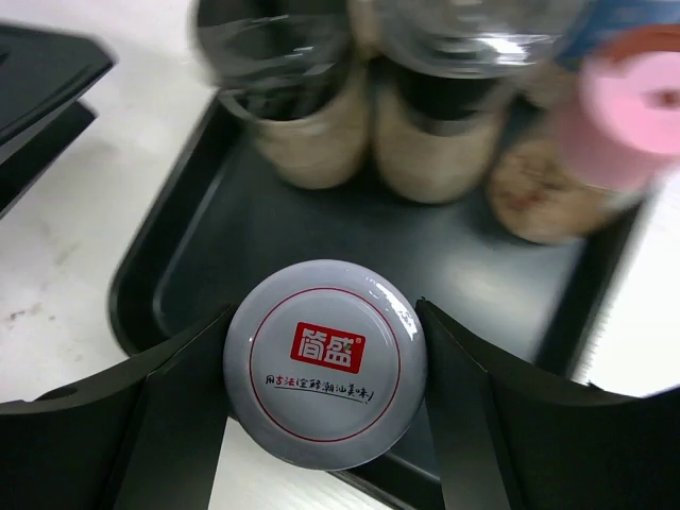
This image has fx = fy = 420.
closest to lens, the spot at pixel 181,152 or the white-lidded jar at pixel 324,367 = white-lidded jar at pixel 324,367
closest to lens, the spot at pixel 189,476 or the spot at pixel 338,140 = spot at pixel 189,476
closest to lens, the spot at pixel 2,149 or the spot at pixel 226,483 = spot at pixel 2,149
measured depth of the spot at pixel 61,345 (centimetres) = 25.7
